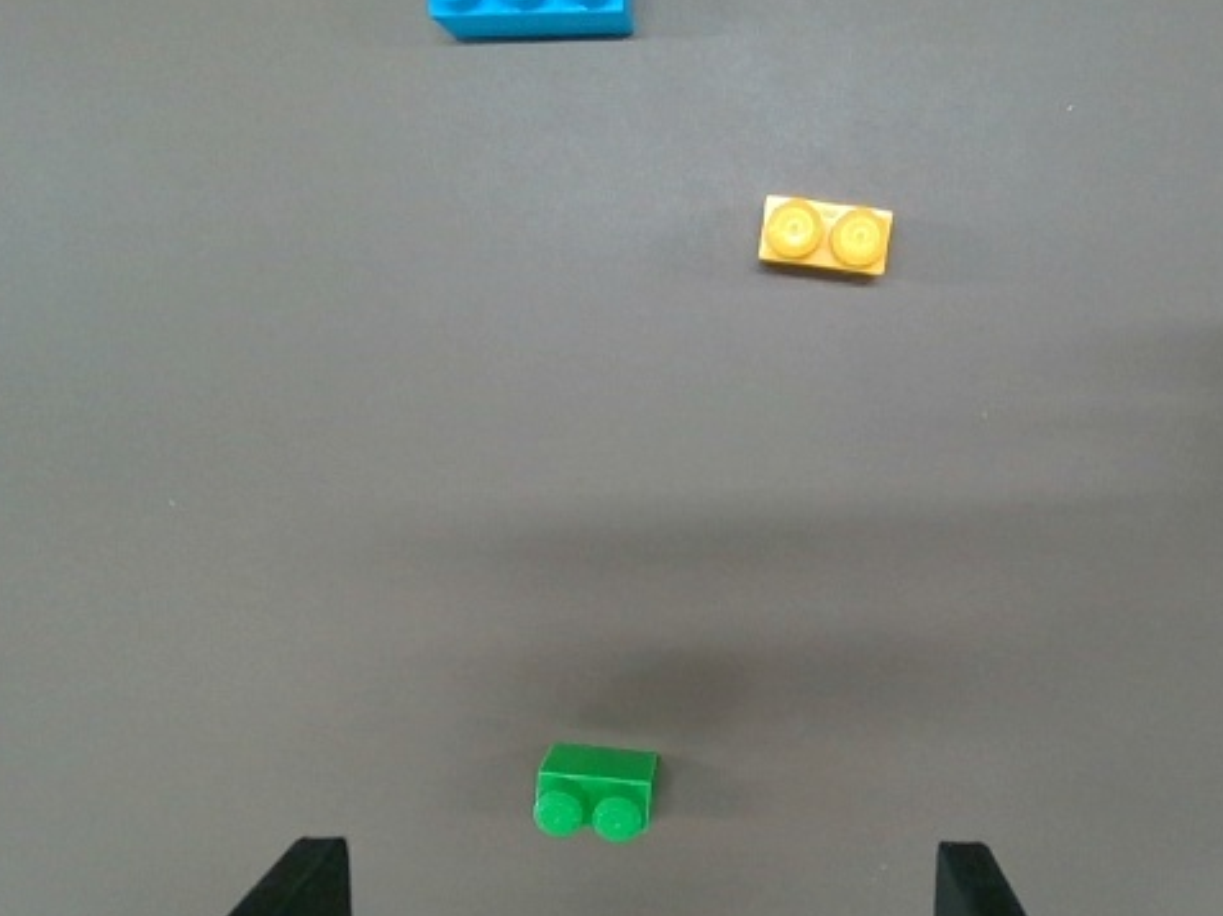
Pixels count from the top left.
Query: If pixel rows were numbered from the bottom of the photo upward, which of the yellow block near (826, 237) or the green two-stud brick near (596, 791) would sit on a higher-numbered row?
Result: The yellow block.
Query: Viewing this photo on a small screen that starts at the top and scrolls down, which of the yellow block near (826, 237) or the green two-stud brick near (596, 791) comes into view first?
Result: The yellow block.
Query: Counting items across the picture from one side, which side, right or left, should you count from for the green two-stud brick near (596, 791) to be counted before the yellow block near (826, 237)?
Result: Left.
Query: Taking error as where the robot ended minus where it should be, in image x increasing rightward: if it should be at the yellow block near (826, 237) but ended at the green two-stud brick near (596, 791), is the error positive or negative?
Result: Negative.
